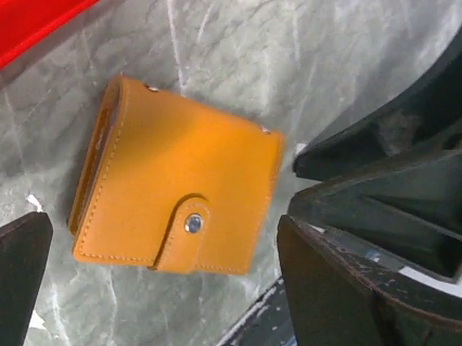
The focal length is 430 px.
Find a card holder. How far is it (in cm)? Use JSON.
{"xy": [175, 193], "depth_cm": 19.2}
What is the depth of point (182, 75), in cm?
19.9
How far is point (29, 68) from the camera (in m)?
0.162
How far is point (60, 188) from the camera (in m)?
0.183
